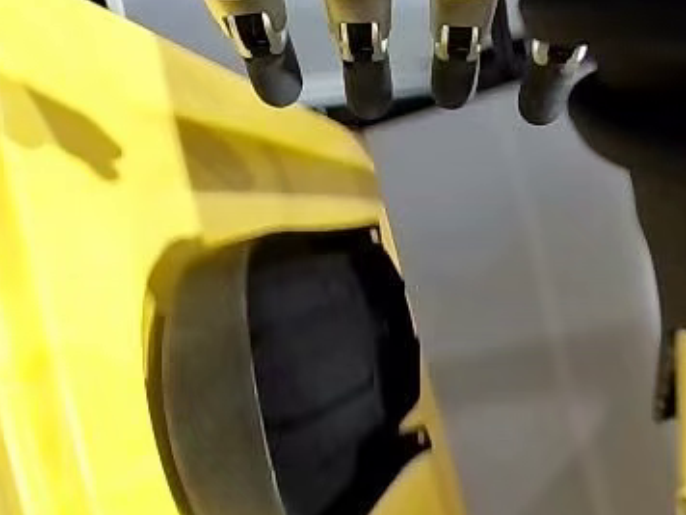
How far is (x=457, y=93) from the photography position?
0.604ft

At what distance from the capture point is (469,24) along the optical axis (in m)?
0.158

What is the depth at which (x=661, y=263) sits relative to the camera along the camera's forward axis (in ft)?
0.228

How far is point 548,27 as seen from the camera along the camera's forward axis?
0.062 metres

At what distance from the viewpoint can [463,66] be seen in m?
0.175

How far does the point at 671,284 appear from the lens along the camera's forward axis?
0.069 metres

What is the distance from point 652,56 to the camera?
5.4 centimetres

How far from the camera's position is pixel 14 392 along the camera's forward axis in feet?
0.531
